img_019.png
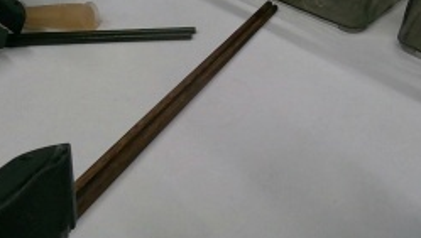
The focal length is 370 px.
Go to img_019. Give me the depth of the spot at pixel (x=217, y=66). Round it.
About 0.22 m
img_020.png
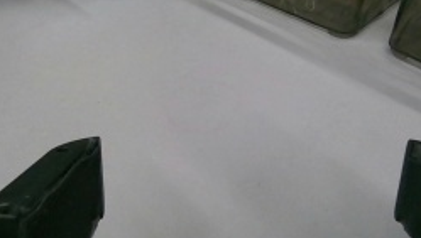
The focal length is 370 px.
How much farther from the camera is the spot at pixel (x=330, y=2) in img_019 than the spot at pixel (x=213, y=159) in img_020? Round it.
0.06 m
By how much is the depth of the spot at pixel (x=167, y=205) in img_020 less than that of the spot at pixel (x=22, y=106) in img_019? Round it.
0.07 m
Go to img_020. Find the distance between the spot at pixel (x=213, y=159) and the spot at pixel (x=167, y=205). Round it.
About 0.03 m
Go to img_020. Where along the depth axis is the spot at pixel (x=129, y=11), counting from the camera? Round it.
About 0.28 m
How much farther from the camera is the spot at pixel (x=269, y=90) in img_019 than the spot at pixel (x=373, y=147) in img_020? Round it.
0.04 m
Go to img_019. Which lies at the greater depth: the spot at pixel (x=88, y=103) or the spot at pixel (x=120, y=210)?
The spot at pixel (x=88, y=103)
